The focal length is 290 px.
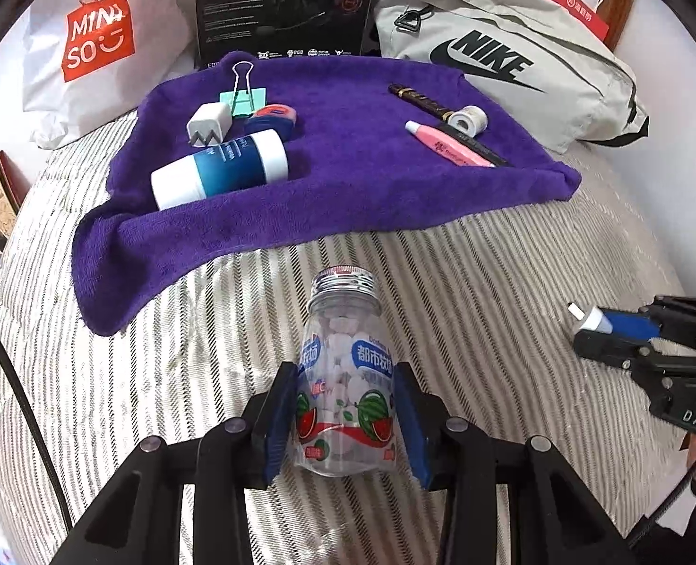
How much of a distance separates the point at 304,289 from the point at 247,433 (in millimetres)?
85

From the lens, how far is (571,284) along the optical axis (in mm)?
175

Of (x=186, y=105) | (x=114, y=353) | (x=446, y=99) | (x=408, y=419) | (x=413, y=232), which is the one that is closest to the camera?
(x=408, y=419)

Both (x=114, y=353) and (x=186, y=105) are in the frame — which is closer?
(x=114, y=353)

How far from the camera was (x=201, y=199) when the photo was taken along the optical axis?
0.395ft

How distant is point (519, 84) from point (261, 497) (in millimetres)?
433

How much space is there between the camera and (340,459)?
0.075 meters

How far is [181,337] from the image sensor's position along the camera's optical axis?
0.411 feet

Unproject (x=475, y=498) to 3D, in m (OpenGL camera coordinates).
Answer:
(0.029, -0.048, -0.047)

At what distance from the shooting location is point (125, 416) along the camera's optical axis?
0.330ft

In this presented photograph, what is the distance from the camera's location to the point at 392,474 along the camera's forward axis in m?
0.106

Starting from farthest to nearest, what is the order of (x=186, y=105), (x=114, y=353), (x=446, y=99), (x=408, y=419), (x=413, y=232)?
(x=446, y=99)
(x=186, y=105)
(x=413, y=232)
(x=114, y=353)
(x=408, y=419)

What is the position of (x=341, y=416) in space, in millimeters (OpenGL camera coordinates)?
(-2, -41, -82)

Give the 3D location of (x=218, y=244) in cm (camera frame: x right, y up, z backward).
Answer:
(-6.7, 2.0, -13.9)

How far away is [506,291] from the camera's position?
16.1cm

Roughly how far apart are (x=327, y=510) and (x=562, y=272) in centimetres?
22.1

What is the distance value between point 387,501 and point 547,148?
0.416 m

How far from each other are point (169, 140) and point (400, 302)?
21.8 centimetres

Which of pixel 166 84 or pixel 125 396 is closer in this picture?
pixel 125 396

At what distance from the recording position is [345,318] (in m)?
0.106

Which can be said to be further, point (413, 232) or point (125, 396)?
point (413, 232)

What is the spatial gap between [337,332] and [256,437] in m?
0.046

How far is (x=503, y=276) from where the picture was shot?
16.7 cm
